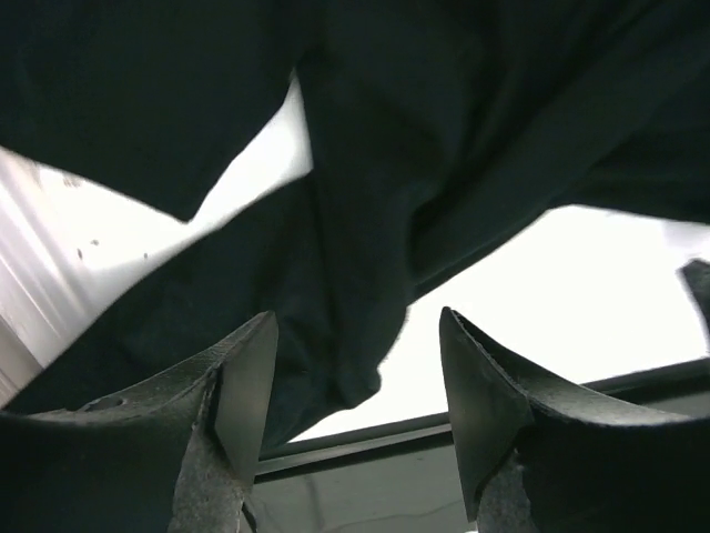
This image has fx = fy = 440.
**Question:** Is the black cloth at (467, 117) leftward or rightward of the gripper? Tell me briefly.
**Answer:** Right.

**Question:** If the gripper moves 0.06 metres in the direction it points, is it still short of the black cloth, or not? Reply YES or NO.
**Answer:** YES

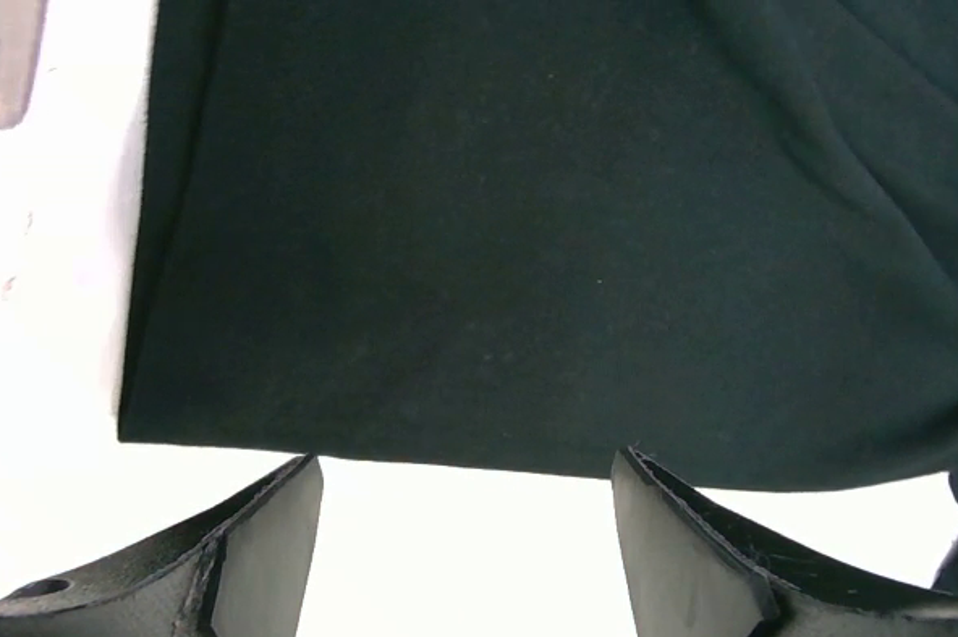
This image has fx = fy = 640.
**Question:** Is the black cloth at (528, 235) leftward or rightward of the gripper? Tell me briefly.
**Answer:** Right.

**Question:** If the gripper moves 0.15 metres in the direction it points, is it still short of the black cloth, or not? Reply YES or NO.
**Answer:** NO

